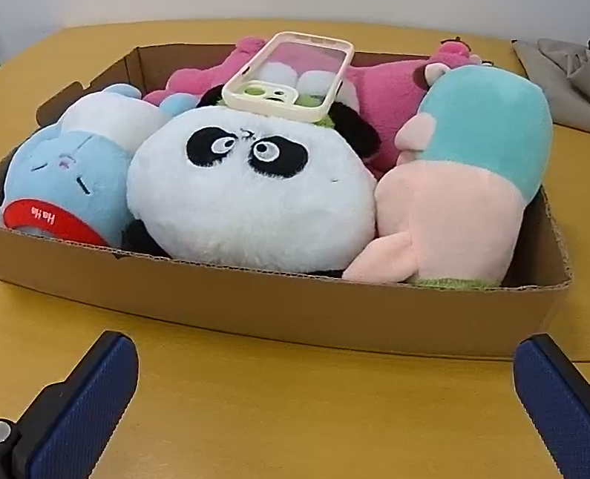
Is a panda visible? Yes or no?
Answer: yes
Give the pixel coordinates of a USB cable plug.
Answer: I don't see a USB cable plug.
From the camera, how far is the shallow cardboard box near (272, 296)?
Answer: 25.4 centimetres
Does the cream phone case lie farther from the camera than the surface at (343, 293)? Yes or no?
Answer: yes
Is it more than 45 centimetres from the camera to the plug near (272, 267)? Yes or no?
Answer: I can't answer that: there isn't a plug in the photo.
